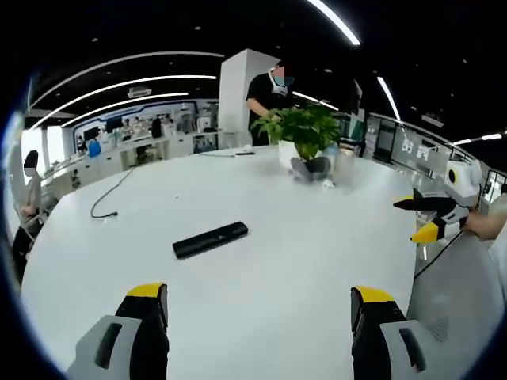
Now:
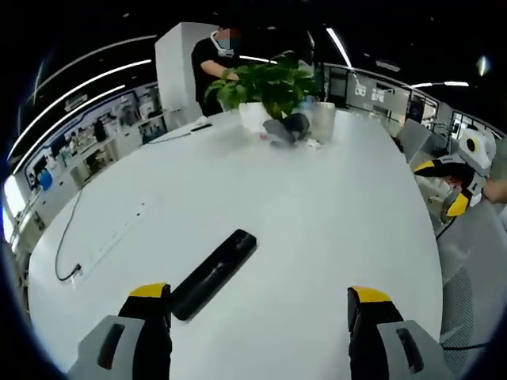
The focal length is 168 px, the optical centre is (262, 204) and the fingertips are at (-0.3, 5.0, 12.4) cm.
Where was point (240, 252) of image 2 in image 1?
[234, 235]
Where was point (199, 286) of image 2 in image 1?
[202, 243]
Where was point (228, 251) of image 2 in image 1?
[227, 231]
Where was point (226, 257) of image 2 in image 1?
[224, 233]
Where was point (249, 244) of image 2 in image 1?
[242, 232]
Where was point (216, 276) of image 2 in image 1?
[215, 241]
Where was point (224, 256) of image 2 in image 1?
[223, 233]
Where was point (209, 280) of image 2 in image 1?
[210, 241]
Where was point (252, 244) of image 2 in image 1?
[244, 232]
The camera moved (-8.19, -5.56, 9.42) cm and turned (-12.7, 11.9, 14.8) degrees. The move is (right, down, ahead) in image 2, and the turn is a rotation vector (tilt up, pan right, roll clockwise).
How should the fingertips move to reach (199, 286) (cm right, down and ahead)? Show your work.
Match in image 1: (202, 243)
Lens distortion: too large to triangulate
Depth by eye ≈ 17.8 cm
Right of the camera ≈ -7.8 cm
Down from the camera ≈ 10.0 cm
From the fingertips = (right, down, depth) - fingertips = (-7.8, 10.0, 17.8) - (-0.3, 5.0, 12.4) = (-7.5, 5.0, 5.4) cm
Would the fingertips close on that exact spot? no
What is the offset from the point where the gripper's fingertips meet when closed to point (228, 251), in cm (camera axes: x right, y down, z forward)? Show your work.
Match in image 1: (227, 231)
Lens distortion: small
With the camera's turn undone = (227, 231) rotated by (12.7, -11.9, -14.8) degrees = (193, 207)
Disparity in y = 207 - 251 = -44 px
Pixels from centre = 207 - 204 = 3 px
Depth = (focal length × move down - pixels from centre × move ahead) / disparity = (168 × (-5.56) - 3 × 9.42) / (-44) = (-934.08 - 28.26) / (-44) = -962.34 / (-44) = 21.9 cm
Right of the camera ≈ -4.7 cm
Down from the camera ≈ 6.3 cm
From the fingertips = (right, down, depth) - fingertips = (-4.7, 6.3, 21.9) - (-0.3, 5.0, 12.4) = (-4.4, 1.3, 9.5) cm
Would the fingertips close on that exact spot? no
